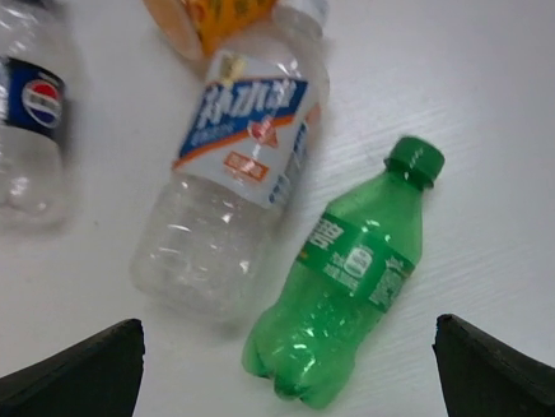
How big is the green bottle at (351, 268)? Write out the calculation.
Physical span ≈ 16.1 cm
Edges: (277, 393), (427, 143)
Span in pixels = sqrt((427 - 277)^2 + (393 - 143)^2) = 292 px
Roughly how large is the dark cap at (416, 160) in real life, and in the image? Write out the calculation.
Physical span ≈ 2.9 cm
Edges: (393, 149), (439, 172)
Span in pixels = sqrt((439 - 393)^2 + (172 - 149)^2) = 51 px
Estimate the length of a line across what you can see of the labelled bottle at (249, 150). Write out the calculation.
Physical span ≈ 6.5 cm
Edges: (190, 126), (301, 171)
Span in pixels = sqrt((301 - 190)^2 + (171 - 126)^2) = 120 px
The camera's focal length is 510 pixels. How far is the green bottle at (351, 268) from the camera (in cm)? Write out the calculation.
Distance = focal length * physical span / span in pixels = 510 * 16.1 / 292 = 28.1 cm
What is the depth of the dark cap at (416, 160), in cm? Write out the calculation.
Distance = focal length * physical span / span in pixels = 510 * 2.9 / 51 = 29.0 cm
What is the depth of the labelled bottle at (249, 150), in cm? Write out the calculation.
Distance = focal length * physical span / span in pixels = 510 * 6.5 / 120 = 27.6 cm
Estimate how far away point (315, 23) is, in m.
0.286
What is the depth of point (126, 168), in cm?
33.3
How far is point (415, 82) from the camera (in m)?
0.321
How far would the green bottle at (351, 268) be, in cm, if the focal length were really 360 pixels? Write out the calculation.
Distance = focal length * physical span / span in pixels = 360 * 16.1 / 292 = 19.8 cm
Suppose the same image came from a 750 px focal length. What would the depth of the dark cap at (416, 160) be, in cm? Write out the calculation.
Distance = focal length * physical span / span in pixels = 750 * 2.9 / 51 = 42.6 cm
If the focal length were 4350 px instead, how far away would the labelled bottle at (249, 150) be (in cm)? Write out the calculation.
Distance = focal length * physical span / span in pixels = 4350 * 6.5 / 120 = 235.6 cm
